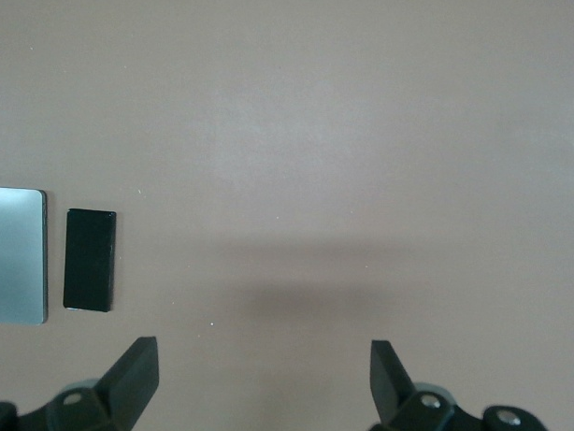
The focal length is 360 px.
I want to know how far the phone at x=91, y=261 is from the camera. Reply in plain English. The z-distance from the camera to the phone at x=91, y=261 is 55.7 cm.
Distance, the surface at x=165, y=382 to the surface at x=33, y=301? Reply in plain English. The estimated distance from the surface at x=33, y=301 to the surface at x=165, y=382 is 24.2 cm.
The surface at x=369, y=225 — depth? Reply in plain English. Along the camera's viewing axis, the surface at x=369, y=225 is 55.3 cm out.
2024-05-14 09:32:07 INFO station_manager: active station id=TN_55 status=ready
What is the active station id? TN_55
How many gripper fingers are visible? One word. Two
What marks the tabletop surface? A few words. Tiny pale specks
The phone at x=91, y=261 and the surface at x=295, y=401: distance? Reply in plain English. The estimated distance from the surface at x=295, y=401 to the phone at x=91, y=261 is 39.2 cm.
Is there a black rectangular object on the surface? Yes, a black rectangular object is lying on the left side.
